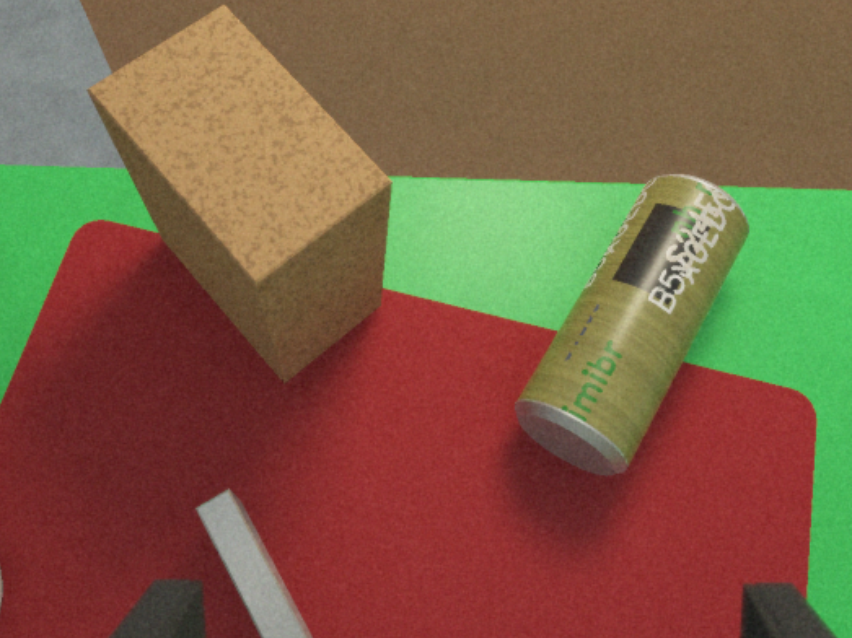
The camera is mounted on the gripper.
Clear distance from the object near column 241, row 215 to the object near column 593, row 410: 3.0 inches
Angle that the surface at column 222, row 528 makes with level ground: 0 degrees
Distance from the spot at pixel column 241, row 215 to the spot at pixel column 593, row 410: 6.3 inches
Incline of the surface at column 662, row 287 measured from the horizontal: 1 degree
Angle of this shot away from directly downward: 18 degrees
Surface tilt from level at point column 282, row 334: 90 degrees
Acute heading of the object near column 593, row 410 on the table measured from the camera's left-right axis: 58 degrees
